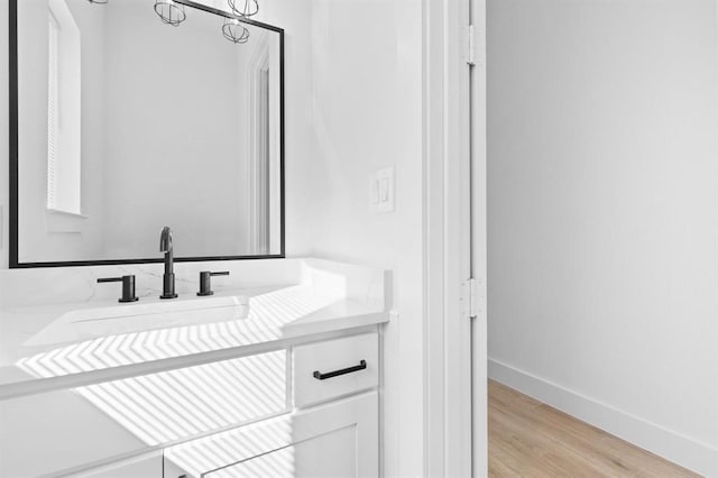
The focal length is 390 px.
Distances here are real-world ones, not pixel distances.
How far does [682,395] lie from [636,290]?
479mm

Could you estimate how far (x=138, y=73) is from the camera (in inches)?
54.4

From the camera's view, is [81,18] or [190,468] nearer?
[190,468]

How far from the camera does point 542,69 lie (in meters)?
2.31

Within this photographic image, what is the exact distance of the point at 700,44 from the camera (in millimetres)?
1641

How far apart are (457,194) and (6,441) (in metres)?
1.10

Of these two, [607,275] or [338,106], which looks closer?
[338,106]

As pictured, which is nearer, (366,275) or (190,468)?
(190,468)

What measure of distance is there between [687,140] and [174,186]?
2119mm

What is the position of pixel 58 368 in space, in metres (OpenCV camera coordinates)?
(-0.57, 0.25, 0.75)

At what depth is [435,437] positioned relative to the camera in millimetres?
1055

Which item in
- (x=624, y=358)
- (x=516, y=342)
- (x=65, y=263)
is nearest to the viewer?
(x=65, y=263)

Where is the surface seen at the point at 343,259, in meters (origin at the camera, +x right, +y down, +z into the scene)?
(-0.06, 0.08, 1.44)

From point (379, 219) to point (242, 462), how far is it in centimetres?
75

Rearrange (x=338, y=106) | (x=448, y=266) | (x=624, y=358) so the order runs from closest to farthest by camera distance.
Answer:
(x=448, y=266) < (x=338, y=106) < (x=624, y=358)

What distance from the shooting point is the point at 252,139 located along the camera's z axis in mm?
1598

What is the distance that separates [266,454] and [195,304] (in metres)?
0.54

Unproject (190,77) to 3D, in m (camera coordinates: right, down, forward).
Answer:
(-0.64, -0.61, 1.48)

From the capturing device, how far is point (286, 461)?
1.02 meters

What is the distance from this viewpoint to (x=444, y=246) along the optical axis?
3.46 ft

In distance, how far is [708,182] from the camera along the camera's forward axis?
1635mm

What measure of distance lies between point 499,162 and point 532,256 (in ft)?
2.20

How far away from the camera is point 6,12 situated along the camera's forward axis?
1.18 meters
